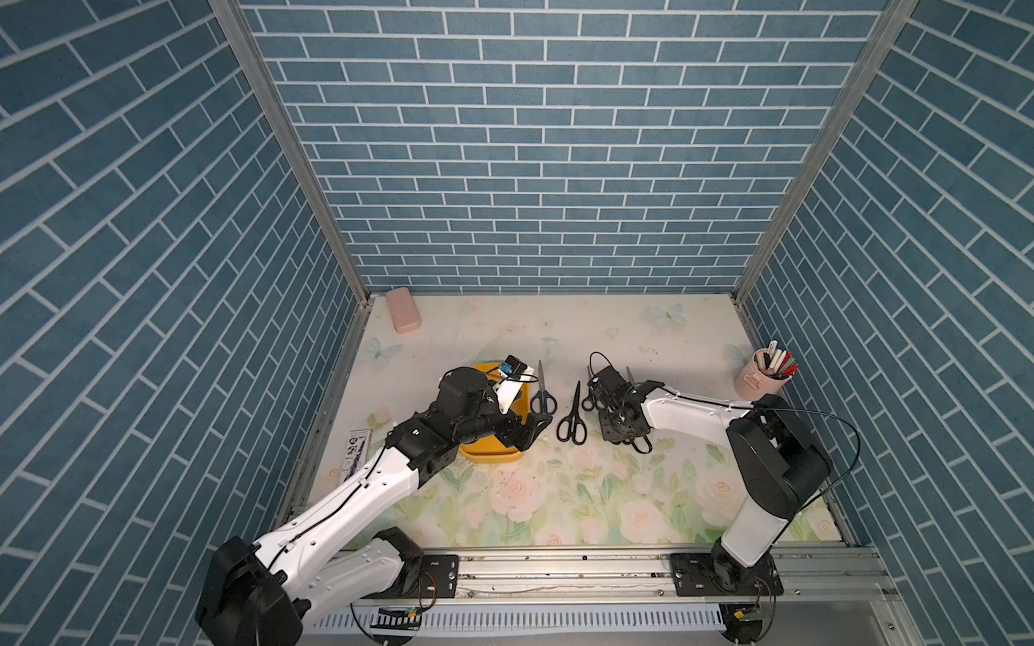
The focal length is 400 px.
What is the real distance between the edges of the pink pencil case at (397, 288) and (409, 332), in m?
0.171
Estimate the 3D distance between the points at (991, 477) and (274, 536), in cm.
97.0
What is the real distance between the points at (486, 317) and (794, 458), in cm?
85.4
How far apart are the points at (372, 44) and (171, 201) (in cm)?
45.4
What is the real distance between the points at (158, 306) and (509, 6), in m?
0.760
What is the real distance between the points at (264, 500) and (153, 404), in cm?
34.3
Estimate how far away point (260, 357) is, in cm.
80.4
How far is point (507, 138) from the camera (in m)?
0.898
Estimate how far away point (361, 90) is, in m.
0.823
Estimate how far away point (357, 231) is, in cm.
109.0
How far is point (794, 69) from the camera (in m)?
0.799
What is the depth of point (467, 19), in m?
0.727
